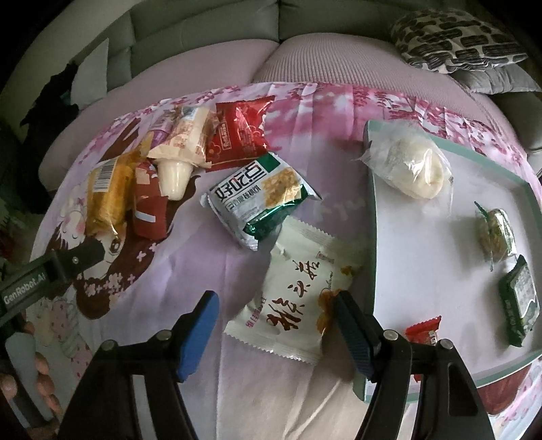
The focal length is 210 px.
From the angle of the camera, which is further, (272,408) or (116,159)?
(116,159)

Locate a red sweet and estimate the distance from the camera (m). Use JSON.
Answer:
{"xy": [423, 330], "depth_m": 0.102}

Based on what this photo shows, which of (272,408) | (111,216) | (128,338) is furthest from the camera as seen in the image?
(111,216)

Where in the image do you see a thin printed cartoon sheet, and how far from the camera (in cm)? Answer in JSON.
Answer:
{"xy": [190, 244], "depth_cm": 16.8}

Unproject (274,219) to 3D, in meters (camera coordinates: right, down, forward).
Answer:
(0.000, -0.014, 0.146)

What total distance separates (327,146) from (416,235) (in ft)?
0.395

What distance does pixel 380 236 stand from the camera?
14.6cm

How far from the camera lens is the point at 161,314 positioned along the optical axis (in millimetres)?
145

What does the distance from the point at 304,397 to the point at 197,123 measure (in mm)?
261

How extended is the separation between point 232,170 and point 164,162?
0.227ft

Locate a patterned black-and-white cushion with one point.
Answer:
[454, 37]

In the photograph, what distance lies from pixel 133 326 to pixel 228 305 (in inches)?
3.80

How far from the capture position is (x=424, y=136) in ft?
0.391

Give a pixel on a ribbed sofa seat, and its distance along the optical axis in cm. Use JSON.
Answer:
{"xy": [216, 68], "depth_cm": 38.2}

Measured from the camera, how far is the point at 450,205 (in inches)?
5.79

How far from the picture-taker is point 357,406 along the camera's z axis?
100mm

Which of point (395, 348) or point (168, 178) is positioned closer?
point (395, 348)

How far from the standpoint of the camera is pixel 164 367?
57mm

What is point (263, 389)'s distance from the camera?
115 mm

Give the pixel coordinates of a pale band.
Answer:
(146, 216)

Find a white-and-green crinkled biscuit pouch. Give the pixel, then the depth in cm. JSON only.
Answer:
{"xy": [261, 200], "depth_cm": 14.5}

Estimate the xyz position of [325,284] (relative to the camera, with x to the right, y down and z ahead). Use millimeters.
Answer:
(31, 28, 124)

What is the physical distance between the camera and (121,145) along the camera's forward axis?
0.824 ft
